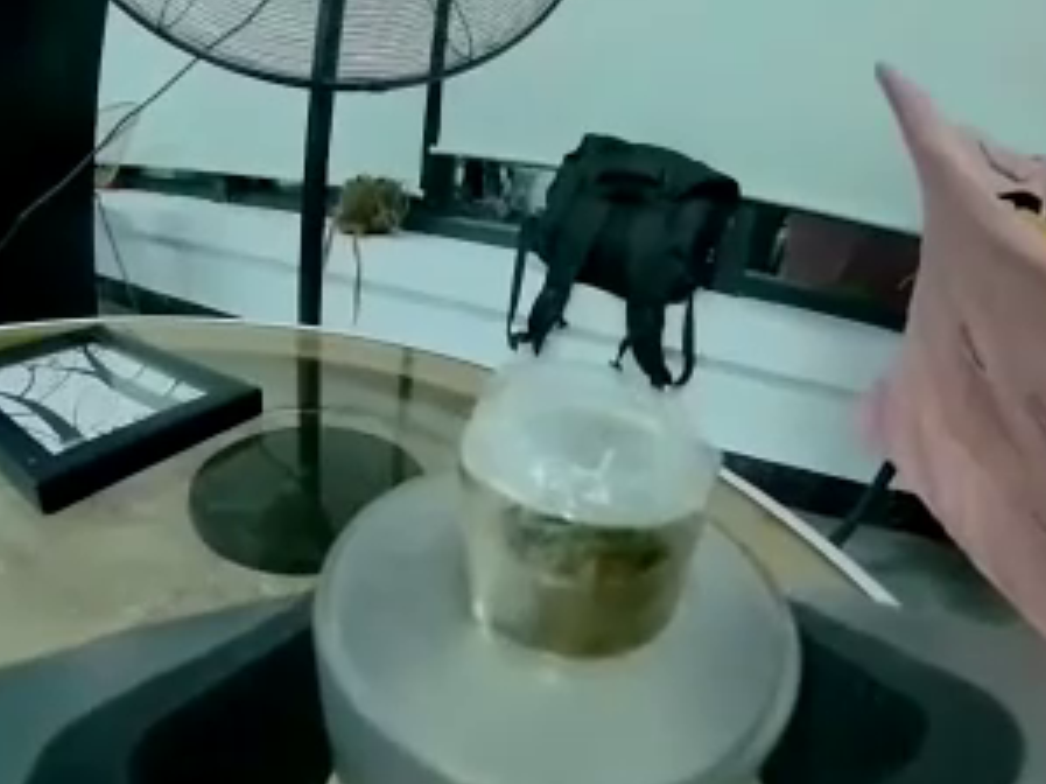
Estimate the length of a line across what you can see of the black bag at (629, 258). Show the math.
True size ≈ 44.0 cm
Endpoints: (524, 229), (712, 282)
Size in the image = sqrt((712 - 524)^2 + (282 - 229)^2) = 195 px
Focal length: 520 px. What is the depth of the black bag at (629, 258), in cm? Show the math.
Distance = focal length * true size / size in the image = 520 * 44.0 / 195 = 117.3 cm
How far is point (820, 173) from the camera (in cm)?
116.0
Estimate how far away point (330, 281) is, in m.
1.378
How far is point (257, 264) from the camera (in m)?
1.470
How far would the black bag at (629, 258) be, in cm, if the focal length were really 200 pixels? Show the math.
Distance = focal length * true size / size in the image = 200 * 44.0 / 195 = 45.1 cm
